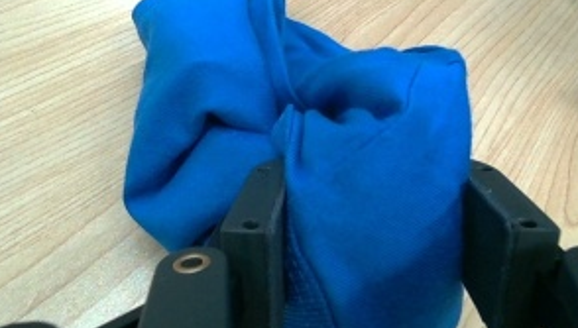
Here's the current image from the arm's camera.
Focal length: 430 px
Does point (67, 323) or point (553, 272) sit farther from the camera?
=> point (67, 323)
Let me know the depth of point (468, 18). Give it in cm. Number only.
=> 23.2
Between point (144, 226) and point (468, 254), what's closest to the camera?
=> point (468, 254)
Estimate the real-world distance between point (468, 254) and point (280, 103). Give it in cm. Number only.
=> 5.4
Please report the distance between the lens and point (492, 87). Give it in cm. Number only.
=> 20.5
